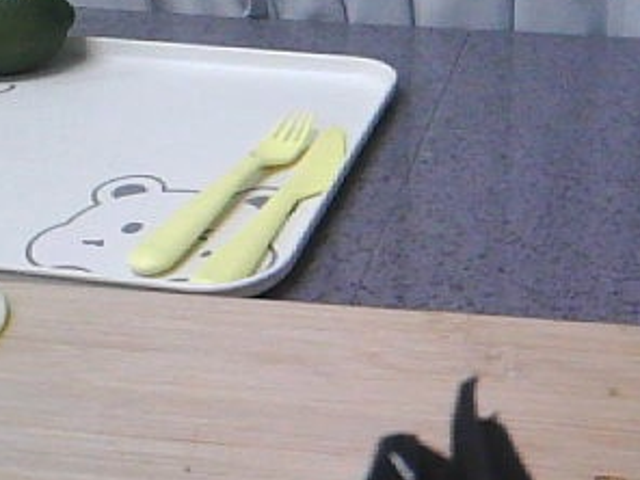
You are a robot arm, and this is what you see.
A string stretched from the surface at (474, 178) to the surface at (249, 418) would measure 22.8 cm.
The surface at (217, 48) is farther from the camera than the surface at (567, 308) by 25.2 cm.
The straight-line distance between the surface at (485, 446) and the surface at (29, 139) is 54.0 cm.
